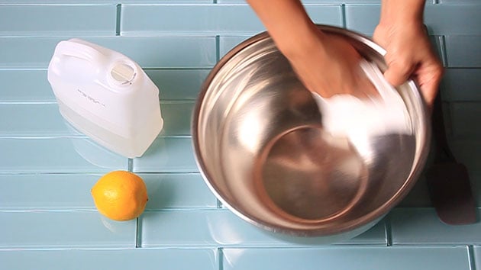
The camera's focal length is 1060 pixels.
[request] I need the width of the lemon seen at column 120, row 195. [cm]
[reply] That'd be about 7 centimetres.
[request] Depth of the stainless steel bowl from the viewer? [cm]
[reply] Looks like 156 centimetres.
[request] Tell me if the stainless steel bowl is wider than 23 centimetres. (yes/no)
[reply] yes
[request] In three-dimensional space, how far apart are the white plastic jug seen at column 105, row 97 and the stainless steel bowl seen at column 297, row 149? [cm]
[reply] Roughly 29 centimetres.
